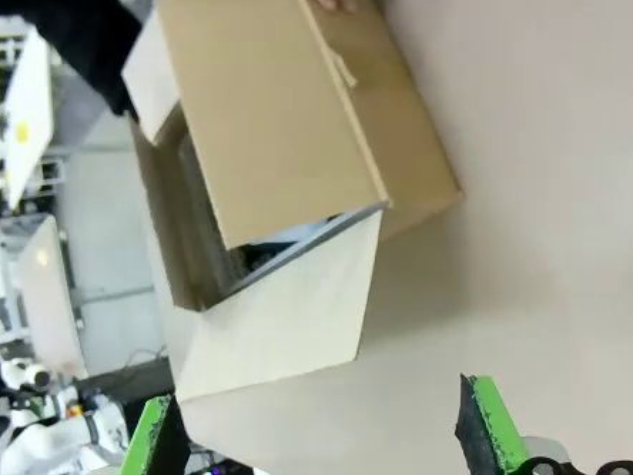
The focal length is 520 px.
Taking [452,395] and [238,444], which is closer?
[452,395]

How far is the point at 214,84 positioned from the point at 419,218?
7.94 inches

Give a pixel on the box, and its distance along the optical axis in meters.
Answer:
[285, 114], 0.388 meters

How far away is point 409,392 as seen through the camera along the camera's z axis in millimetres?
517

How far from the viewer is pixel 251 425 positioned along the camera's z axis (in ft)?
2.517

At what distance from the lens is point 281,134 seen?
15.18 inches

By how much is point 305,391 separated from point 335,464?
0.340 ft

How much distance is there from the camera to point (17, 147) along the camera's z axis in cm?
176.2

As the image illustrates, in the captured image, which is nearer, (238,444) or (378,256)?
(378,256)

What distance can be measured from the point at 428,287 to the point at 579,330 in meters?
0.152

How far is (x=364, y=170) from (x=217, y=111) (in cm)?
12.1

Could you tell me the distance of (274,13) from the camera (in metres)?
0.400

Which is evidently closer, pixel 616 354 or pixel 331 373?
pixel 616 354

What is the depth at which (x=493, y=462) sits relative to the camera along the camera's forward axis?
10.6 centimetres

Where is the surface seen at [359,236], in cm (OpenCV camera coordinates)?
(3.3, -0.1, 39.5)

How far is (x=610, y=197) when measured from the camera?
339 mm

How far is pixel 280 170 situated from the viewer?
0.382 m

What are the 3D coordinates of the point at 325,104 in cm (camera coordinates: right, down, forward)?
(0.8, -10.1, 38.8)
